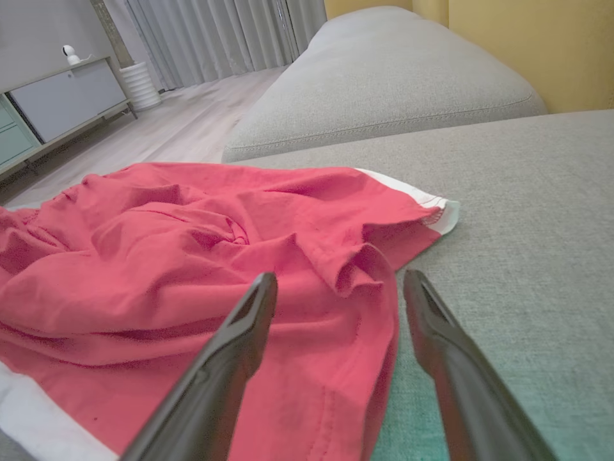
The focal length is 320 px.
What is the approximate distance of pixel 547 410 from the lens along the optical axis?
98 millimetres

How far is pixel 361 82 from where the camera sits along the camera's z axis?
581 millimetres

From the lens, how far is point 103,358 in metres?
0.150

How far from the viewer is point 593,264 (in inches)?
5.43

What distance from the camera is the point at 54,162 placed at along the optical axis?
230.0 centimetres

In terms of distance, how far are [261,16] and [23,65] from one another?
78.33 inches

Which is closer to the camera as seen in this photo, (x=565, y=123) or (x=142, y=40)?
(x=565, y=123)

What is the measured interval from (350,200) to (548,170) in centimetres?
14.1

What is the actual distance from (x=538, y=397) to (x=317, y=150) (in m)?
0.286

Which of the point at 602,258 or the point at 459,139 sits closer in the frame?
the point at 602,258

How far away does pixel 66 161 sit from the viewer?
7.378 ft

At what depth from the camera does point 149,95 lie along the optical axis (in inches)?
120.18

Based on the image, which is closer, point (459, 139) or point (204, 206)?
point (204, 206)

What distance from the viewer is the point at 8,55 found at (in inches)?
88.73

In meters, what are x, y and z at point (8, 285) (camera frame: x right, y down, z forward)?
(-0.144, 0.027, 0.158)

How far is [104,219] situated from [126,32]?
12.729 feet

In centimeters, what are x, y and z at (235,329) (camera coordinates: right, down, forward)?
(-1.9, 2.6, 8.2)

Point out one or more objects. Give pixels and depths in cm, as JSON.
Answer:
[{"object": "red cloth", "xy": [181, 268], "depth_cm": 14.7}]
